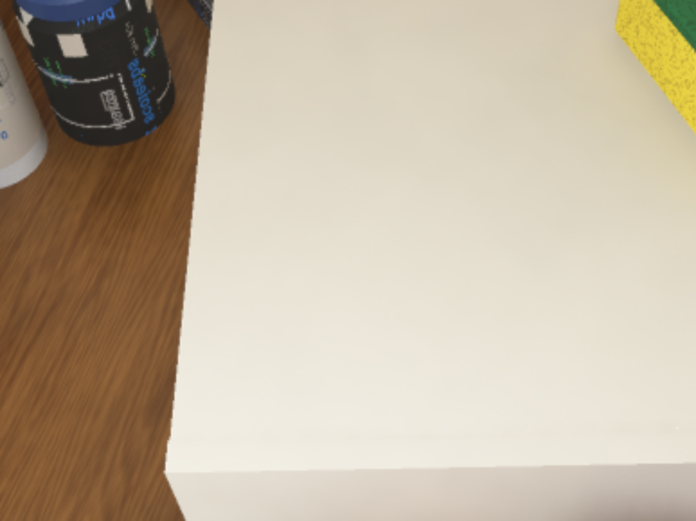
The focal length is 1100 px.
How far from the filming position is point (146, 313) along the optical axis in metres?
0.582

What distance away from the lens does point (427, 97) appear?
0.411m

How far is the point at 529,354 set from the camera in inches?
13.50

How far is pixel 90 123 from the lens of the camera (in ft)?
2.074

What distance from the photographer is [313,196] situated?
38.6 cm

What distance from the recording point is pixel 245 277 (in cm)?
36.7

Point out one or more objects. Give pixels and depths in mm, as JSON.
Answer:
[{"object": "jar", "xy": [92, 33], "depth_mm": 579}]
